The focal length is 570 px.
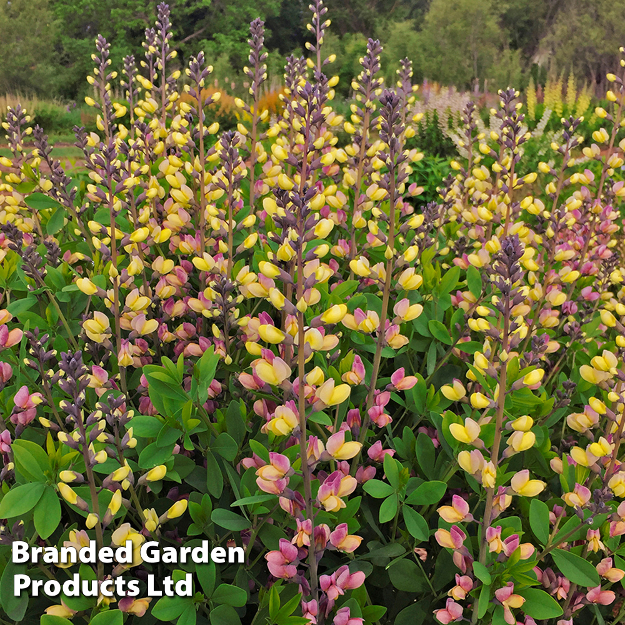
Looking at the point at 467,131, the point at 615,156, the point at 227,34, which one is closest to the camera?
the point at 615,156

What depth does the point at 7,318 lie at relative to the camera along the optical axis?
53.4 inches

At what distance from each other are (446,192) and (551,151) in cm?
648

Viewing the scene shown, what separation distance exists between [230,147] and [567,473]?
112cm

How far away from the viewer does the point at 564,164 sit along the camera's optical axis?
169 centimetres

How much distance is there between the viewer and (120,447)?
40.6 inches

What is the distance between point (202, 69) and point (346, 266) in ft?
2.43

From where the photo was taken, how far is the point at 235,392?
1336mm

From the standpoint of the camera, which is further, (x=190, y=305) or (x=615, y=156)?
(x=615, y=156)

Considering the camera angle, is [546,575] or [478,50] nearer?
[546,575]

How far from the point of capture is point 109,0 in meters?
27.4

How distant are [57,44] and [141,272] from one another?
3092 cm

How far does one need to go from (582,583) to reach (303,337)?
29.1 inches

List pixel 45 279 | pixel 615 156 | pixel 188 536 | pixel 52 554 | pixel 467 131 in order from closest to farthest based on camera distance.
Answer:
1. pixel 52 554
2. pixel 188 536
3. pixel 45 279
4. pixel 615 156
5. pixel 467 131

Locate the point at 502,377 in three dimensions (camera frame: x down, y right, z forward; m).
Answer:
(0.12, 0.34, 1.01)

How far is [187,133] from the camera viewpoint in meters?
1.63

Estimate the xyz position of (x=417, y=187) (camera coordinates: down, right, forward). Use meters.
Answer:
(-0.39, 0.32, 1.74)

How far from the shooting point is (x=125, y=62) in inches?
88.6

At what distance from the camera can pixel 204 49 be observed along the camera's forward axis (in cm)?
2791

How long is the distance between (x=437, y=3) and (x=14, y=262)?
30.3 metres

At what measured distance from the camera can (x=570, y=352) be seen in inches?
67.6

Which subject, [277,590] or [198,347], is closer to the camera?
[277,590]

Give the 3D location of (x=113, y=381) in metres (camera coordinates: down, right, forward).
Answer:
(0.16, -0.47, 1.33)
